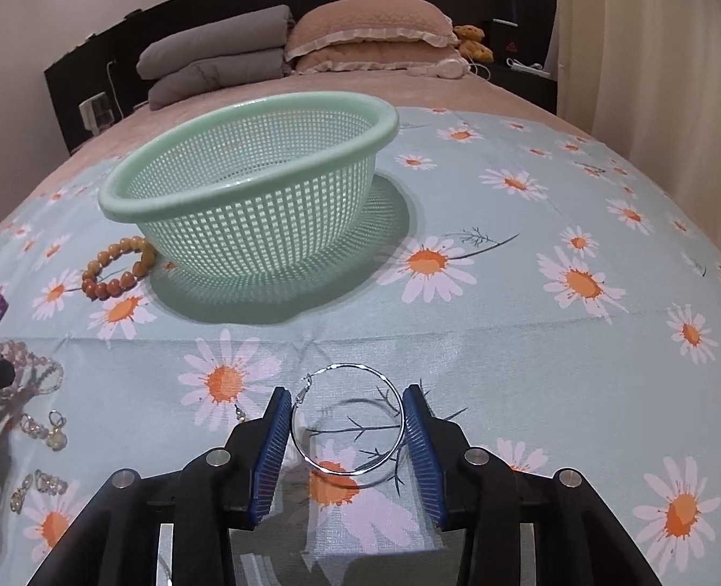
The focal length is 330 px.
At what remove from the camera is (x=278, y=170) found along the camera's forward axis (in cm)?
12.7

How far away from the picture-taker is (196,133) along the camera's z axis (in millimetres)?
246

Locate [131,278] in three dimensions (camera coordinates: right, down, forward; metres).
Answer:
(-0.166, -0.013, 0.197)

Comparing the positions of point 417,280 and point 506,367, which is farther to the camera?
point 417,280

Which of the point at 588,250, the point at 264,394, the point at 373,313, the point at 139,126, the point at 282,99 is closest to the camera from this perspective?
the point at 264,394

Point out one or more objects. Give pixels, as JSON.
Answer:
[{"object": "dark headboard", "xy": [86, 65]}, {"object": "thin silver hoop earring", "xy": [349, 420]}]

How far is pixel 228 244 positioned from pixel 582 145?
59.4 cm

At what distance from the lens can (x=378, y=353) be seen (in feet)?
0.51

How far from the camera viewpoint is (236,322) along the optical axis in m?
0.17

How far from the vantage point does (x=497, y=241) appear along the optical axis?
0.21 meters

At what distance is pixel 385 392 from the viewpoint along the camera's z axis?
0.14m

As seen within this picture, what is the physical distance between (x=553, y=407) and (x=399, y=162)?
263 millimetres

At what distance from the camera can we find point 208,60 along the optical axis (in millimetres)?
936

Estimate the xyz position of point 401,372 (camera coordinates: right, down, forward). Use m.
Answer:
(0.019, 0.036, 0.148)

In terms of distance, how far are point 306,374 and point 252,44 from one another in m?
1.32

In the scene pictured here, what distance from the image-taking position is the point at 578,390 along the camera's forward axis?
0.13m

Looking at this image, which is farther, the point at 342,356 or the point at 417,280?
the point at 417,280

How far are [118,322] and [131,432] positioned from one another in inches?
3.24
